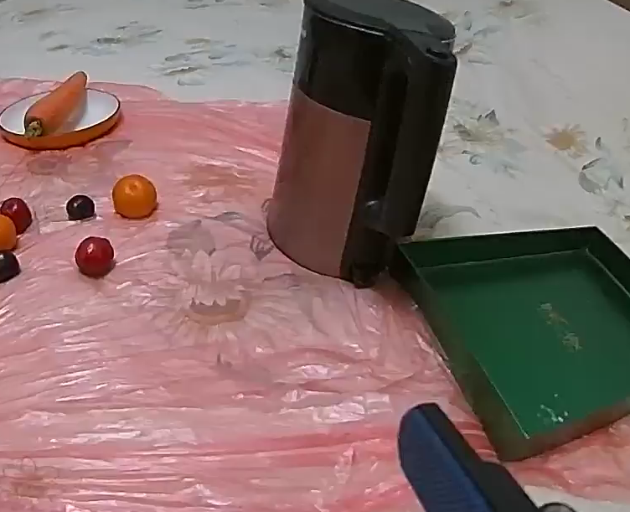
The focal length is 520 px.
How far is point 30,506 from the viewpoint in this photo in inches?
9.13

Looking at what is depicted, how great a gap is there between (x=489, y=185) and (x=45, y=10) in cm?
121.2

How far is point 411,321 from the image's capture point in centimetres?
42.8

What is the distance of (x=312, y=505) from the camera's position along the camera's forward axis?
10.76 inches

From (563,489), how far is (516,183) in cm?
44.3

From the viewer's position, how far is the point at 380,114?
388mm

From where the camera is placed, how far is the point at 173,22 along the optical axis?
1.088m

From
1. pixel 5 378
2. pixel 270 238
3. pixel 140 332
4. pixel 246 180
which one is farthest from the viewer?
pixel 246 180

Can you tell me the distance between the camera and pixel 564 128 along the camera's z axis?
0.799 meters

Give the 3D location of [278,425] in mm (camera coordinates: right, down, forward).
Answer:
(-20, 106, 313)

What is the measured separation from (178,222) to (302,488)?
0.294 meters

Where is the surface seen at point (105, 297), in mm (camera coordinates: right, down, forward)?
(-167, 33, 387)

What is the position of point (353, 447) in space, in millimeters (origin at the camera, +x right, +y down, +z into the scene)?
(28, 118, 308)

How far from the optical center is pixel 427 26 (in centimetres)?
37.6

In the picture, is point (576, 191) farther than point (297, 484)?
Yes

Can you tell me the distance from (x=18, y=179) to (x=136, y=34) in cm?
62.9

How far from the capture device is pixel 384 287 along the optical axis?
18.21 inches

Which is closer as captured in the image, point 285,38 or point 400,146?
point 400,146

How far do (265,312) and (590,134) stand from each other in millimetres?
689

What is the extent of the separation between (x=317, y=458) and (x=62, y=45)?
37.66 inches

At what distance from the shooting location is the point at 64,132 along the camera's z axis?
1.933 ft

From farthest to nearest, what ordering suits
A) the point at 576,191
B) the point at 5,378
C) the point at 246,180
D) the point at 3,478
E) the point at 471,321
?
1. the point at 576,191
2. the point at 246,180
3. the point at 471,321
4. the point at 5,378
5. the point at 3,478

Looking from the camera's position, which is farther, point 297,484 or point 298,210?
point 298,210
